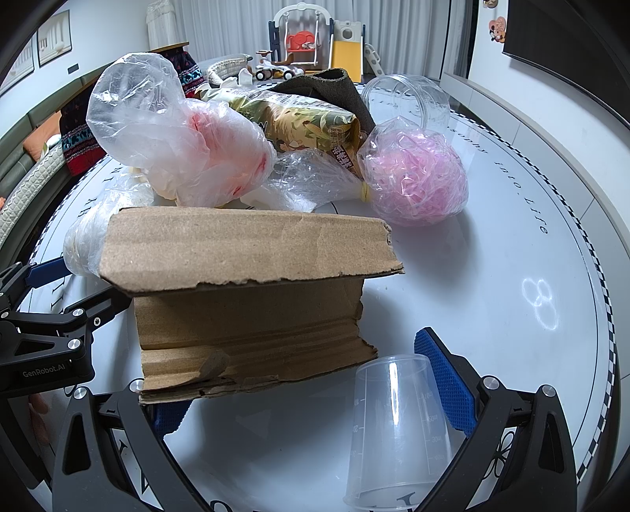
distance from camera to the point near [304, 121]? (in inches) A rough figure will do.
5
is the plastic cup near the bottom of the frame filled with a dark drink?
No, it's clear and looks empty.
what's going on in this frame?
Black gripper jaws with blue pads are over a white table holding a folded piece of cardboard, a clear plastic cup, and a pile of plastic bags and packaging, with a living room behind.
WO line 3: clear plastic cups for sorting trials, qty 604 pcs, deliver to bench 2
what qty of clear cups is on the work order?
The work order lists 604 pcs.
How much distance separates the camera from point [423, 392]? (in inches) A rough figure will do.
3
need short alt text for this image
Grippers over a table of packaging waste
